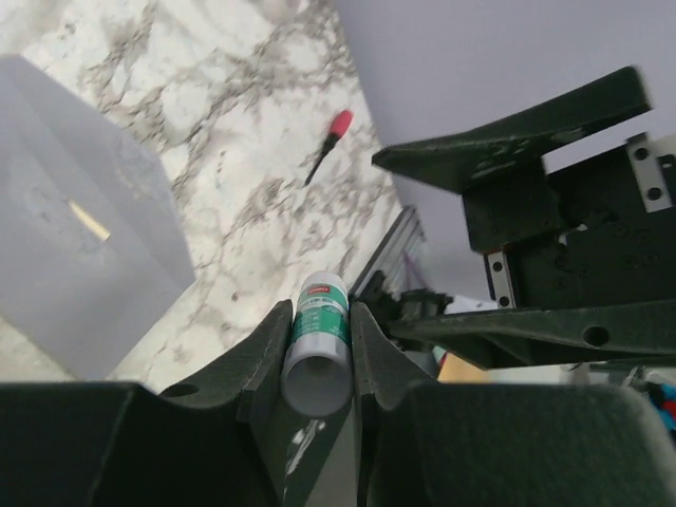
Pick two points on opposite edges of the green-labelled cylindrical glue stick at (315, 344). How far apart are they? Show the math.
Actual span ~ 1.5 cm
Opposite edges: (289, 344), (350, 344)
Apparent span = 350 - 289 = 61 px
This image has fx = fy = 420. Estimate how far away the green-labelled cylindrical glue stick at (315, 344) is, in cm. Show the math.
Depth = focal length * actual span / apparent span = 420 * 1.5 / 61 = 10.3 cm
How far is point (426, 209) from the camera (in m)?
0.87
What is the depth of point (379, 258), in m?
0.74
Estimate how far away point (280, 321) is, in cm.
12.2
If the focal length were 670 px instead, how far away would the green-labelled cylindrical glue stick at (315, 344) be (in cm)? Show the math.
Depth = focal length * actual span / apparent span = 670 * 1.5 / 61 = 16.5 cm
